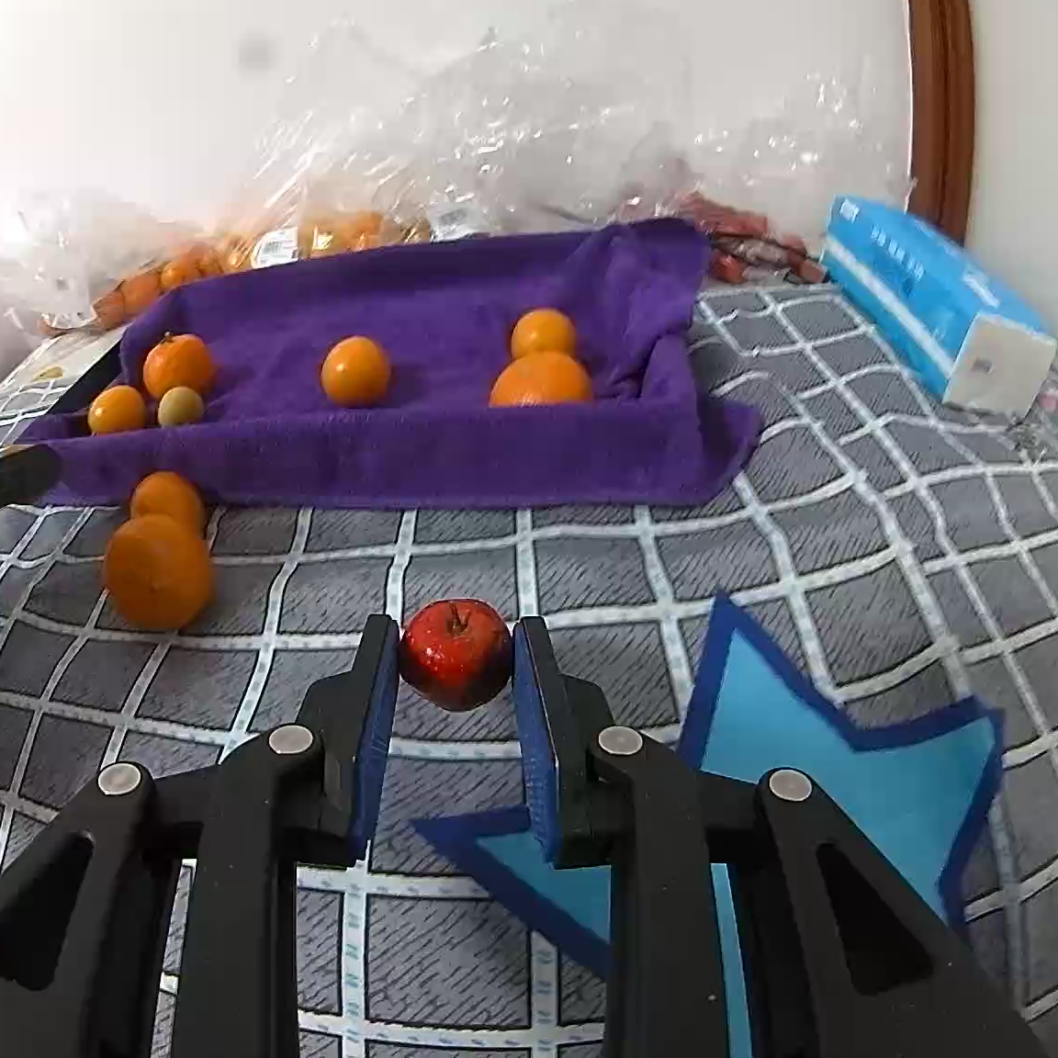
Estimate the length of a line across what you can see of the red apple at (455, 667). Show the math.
Physical span ≈ 2.4 cm
Opposite edges: (455, 599), (455, 711)
Span in pixels = 711 - 599 = 112 px
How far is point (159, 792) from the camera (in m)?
0.07
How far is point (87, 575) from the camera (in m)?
0.21
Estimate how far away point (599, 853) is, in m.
0.07
